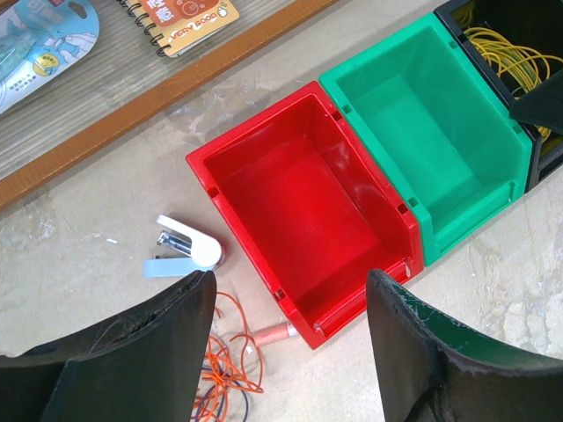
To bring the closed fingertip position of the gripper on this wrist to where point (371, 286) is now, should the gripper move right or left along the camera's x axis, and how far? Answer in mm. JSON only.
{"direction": "right", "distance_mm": 29}

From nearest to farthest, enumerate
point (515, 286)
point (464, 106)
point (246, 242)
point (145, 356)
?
point (145, 356)
point (246, 242)
point (464, 106)
point (515, 286)

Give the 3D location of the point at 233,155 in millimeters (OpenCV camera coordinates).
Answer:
(-39, -46, 320)

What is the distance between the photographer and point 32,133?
14.20 inches

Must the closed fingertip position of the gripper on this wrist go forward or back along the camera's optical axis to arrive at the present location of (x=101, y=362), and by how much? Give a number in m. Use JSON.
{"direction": "back", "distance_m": 0.080}

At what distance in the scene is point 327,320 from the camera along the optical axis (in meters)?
0.30

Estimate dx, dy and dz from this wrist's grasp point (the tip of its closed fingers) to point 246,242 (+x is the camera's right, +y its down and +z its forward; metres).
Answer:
(-0.028, -0.003, 0.134)

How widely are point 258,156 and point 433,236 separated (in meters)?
0.17

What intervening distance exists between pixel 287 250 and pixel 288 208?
39 millimetres

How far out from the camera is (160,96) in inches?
13.90

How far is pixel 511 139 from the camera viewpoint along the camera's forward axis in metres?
0.30

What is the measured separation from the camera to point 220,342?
1.106ft

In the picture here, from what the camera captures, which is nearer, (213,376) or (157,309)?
(157,309)

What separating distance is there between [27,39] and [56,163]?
0.12 metres

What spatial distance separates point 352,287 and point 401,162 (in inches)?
5.33

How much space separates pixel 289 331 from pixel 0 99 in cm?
32.6

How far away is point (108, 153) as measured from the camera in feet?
1.20

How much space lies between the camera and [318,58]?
38.9 centimetres

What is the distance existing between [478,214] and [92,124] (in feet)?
1.15

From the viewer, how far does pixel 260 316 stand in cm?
34.3

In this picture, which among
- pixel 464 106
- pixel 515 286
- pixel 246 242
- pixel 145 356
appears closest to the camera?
pixel 145 356

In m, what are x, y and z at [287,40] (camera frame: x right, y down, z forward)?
(0.007, -0.176, 0.391)

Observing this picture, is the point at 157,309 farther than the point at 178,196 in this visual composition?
No

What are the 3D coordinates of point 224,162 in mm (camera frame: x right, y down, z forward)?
(-47, -41, 322)

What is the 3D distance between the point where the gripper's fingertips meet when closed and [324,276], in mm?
208

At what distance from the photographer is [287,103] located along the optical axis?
0.29 m
